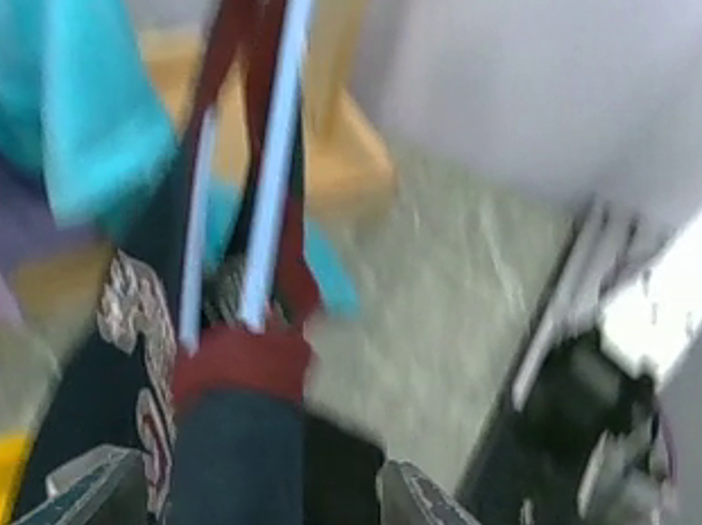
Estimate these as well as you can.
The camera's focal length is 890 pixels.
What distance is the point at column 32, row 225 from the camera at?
Somewhere near 72 centimetres.

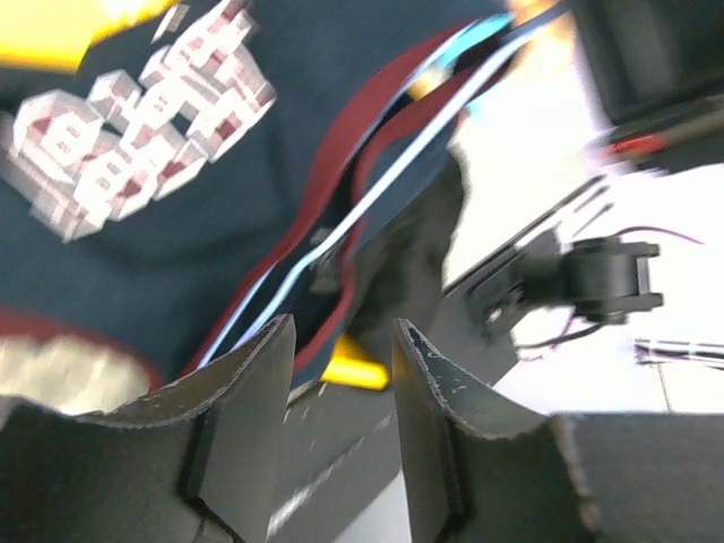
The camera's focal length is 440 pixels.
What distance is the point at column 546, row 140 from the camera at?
Somewhere near 61 centimetres.

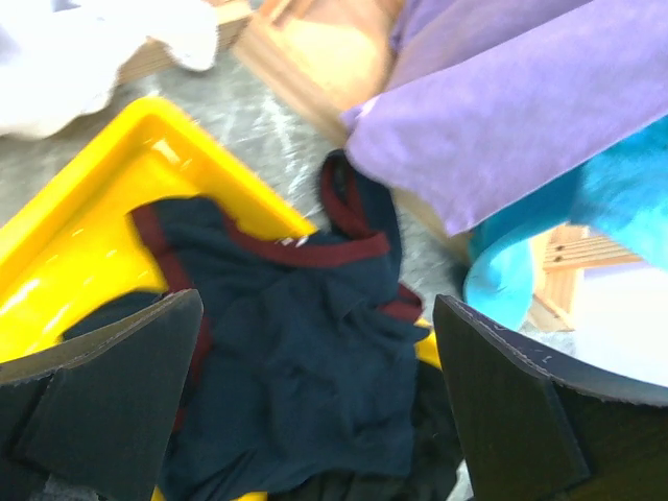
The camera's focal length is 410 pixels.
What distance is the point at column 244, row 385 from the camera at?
Somewhere near 28 centimetres.

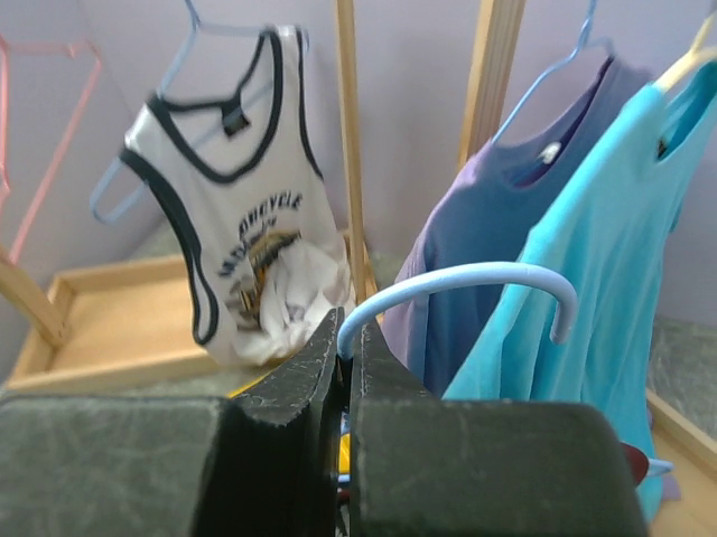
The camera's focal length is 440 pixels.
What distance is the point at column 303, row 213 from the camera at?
Somewhere near 76 centimetres.

